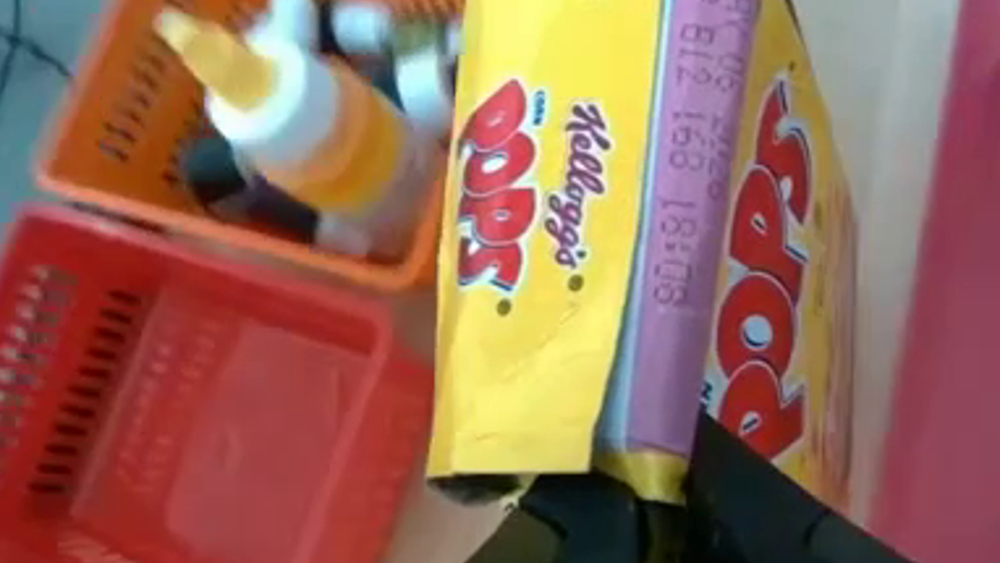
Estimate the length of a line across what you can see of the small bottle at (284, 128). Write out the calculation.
Physical size ≈ 3.2 cm
Edges: (251, 167), (342, 65)
Size in pixels = √((342 - 251)² + (167 - 65)²) = 137 px
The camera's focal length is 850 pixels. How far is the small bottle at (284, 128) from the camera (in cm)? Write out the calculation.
Depth = focal length × physical size / size in pixels = 850 × 3.2 / 137 = 19.9 cm
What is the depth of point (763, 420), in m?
0.11
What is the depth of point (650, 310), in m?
0.08
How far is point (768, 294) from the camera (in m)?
0.11
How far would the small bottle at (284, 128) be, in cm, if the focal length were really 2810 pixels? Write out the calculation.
Depth = focal length × physical size / size in pixels = 2810 × 3.2 / 137 = 65.6 cm
